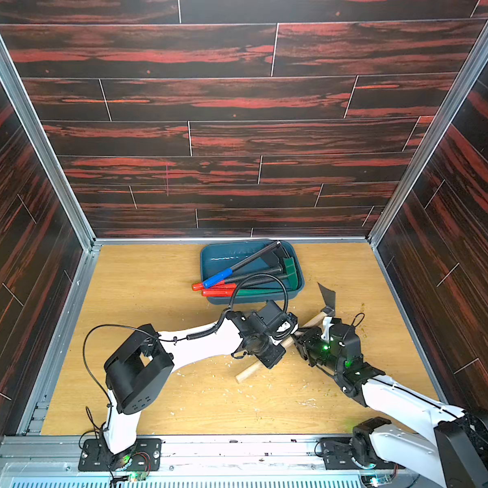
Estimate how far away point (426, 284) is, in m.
0.95
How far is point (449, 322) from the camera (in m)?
0.85
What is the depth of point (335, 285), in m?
1.09
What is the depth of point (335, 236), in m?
1.30
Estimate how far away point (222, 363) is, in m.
0.91
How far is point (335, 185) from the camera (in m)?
1.06
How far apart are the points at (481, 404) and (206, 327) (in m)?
0.76
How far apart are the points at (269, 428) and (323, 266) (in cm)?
62.4
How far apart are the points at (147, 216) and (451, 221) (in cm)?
99.7
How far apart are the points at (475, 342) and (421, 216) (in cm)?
41.9
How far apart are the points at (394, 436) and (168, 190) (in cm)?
93.9
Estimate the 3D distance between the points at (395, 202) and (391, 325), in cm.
44.4
